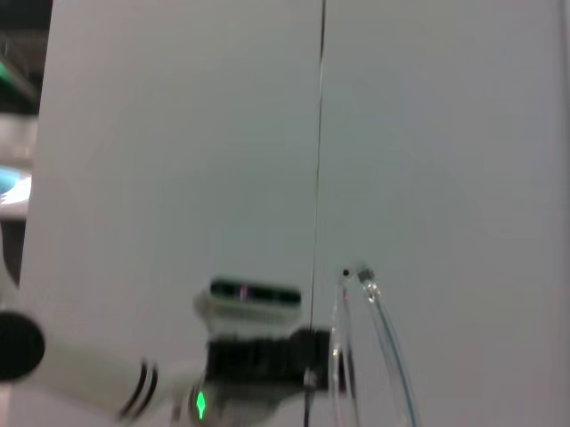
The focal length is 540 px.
camera to pixel x=131, y=278 distance pls -> 75.1 centimeters
Find the distance between pixel x=51, y=177 and pixel x=419, y=161. -> 52.6 centimeters
How far is pixel x=419, y=161 from where the picture was taken? -> 77.3 centimeters
pixel x=515, y=346 further than 50 centimeters from cam
True or false? -> true
